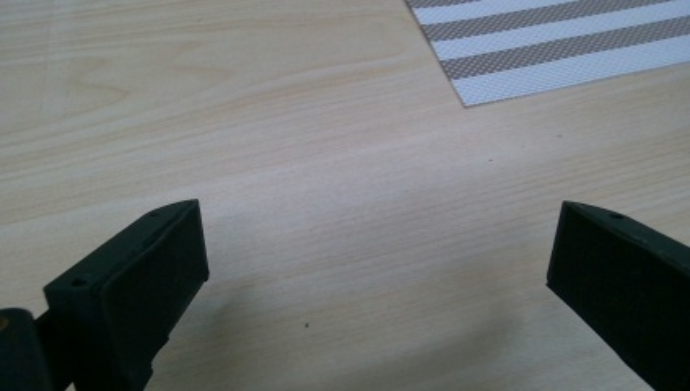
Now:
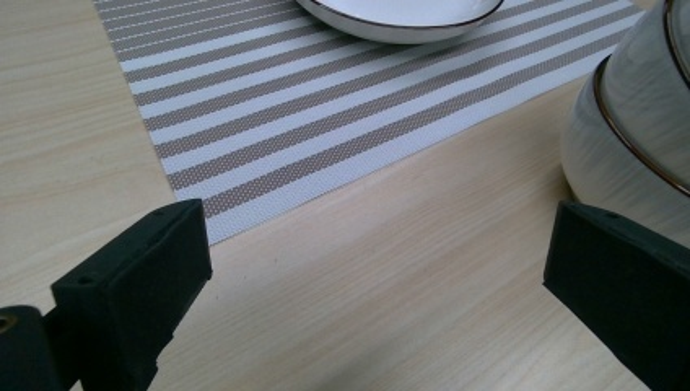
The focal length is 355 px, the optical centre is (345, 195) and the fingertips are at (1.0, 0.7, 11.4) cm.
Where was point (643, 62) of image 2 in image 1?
out of view
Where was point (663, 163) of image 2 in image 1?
out of view
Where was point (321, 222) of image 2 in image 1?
[617, 106]
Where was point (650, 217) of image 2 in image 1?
out of view
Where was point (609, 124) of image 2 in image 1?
out of view
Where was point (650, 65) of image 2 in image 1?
out of view
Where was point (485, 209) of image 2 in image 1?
out of view
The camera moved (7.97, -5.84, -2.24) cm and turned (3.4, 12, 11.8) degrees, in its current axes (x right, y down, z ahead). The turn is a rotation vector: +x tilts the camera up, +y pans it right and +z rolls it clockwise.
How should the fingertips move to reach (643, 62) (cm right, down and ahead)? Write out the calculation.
In image 1: out of view, so can't triangulate
Depth ~ 13.8 cm
Right of the camera ~ 11.7 cm
Down from the camera ~ -5.3 cm
From the fingertips = (right, down, depth) - fingertips = (11.7, -5.3, 13.8) - (1.0, 0.7, 11.4) = (10.7, -6.0, 2.4) cm
Is that point where the fingertips would close? no
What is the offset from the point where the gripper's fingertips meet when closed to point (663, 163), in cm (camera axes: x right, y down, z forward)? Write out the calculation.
In image 1: out of view, so can't triangulate
Depth ~ 13.5 cm
Right of the camera ~ 12.3 cm
Down from the camera ~ -1.2 cm
From the fingertips = (right, down, depth) - fingertips = (12.3, -1.2, 13.5) - (1.0, 0.7, 11.4) = (11.3, -1.9, 2.1) cm
Is that point where the fingertips would close? no
